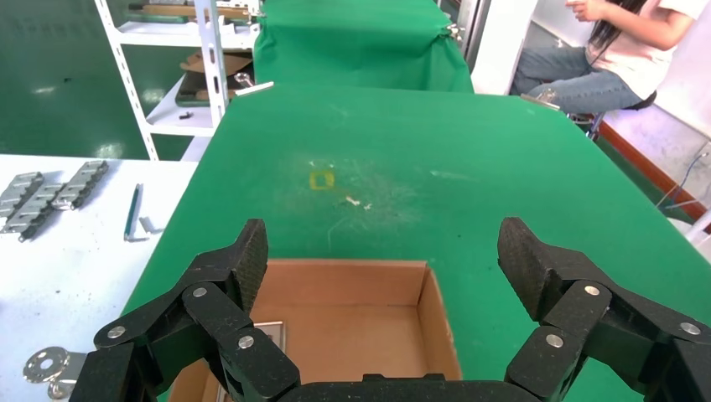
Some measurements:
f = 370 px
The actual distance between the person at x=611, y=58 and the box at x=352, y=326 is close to one hundred sixty-nine centimetres.
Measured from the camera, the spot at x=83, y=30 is two hundred fifty-nine centimetres away.
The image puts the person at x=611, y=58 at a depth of one hundred forty-six centimetres.
